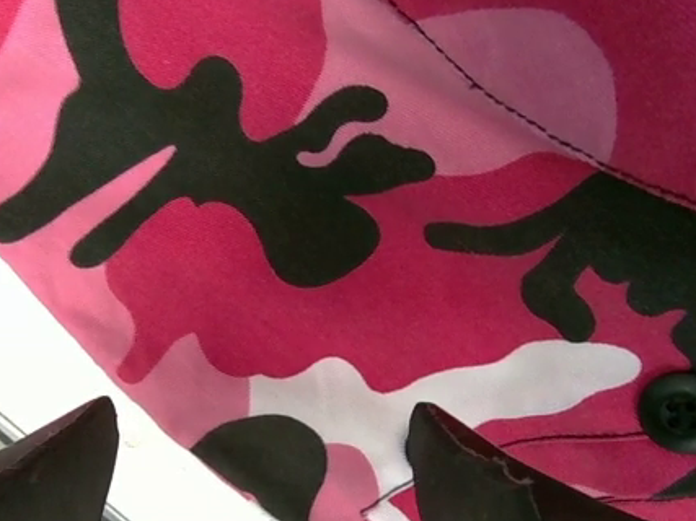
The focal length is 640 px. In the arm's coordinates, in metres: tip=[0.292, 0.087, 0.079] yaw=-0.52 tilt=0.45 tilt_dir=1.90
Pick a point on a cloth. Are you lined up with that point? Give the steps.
Cloth: at (318, 189)
Spot straight below the gripper: (319, 326)
Error right in the picture ≈ -0.004 m
Error up in the picture ≈ 0.038 m
Picture right, in the arm's axes = (cos(yaw), sin(yaw)) = (cos(-0.52), sin(-0.52)) = (0.868, -0.497)
Picture up, in the arm's axes = (-sin(yaw), cos(yaw)) = (0.497, 0.868)
Move = error right × picture right + error up × picture up = -0.004 × (0.868, -0.497) + 0.038 × (0.497, 0.868) = (0.015, 0.035) m
Target = tip + move = (0.292, 0.087) + (0.015, 0.035) = (0.307, 0.122) m
Distance to move = √(0.015² + 0.035²) = 0.038 m
Lined up (within 0.02 m)? 0.038 ≥ 0.02, so no
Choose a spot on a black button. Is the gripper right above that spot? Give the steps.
Black button: at (685, 411)
Spot straight below the gripper: (319, 326)
Error right in the picture ≈ 0.091 m
Error up in the picture ≈ 0.006 m, ignoring height (the point only appears below the landing spot because of the viewpoint)
Picture right, in the arm's axes = (cos(yaw), sin(yaw)) = (cos(-0.52), sin(-0.52)) = (0.868, -0.497)
Picture up, in the arm's axes = (-sin(yaw), cos(yaw)) = (0.497, 0.868)
Move = error right × picture right + error up × picture up = 0.091 × (0.868, -0.497) + 0.006 × (0.497, 0.868) = (0.082, -0.040) m
Target = tip + move = (0.292, 0.087) + (0.082, -0.040) = (0.374, 0.047) m
Distance to move = √(0.082² + (-0.040)²) = 0.091 m
Lined up (within 0.02 m)? 0.091 ≥ 0.02, so no
